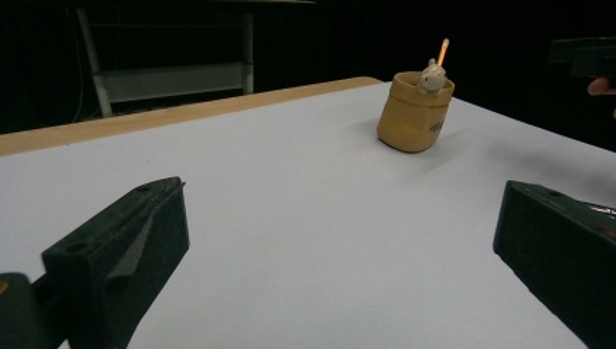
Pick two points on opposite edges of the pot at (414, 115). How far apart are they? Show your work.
True span ≈ 7.0 cm
Edges: (386, 102), (443, 121)
Span in pixels = sqrt((443 - 386)^2 + (121 - 102)^2) = 60 px
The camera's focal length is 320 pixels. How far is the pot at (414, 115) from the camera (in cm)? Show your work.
Distance = focal length * true span / span in pixels = 320 * 7.0 / 60 = 37.3 cm
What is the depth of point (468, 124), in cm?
49.0
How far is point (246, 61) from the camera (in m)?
1.742
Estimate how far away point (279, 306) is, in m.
0.195
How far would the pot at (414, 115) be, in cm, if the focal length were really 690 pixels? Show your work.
Distance = focal length * true span / span in pixels = 690 * 7.0 / 60 = 80.5 cm
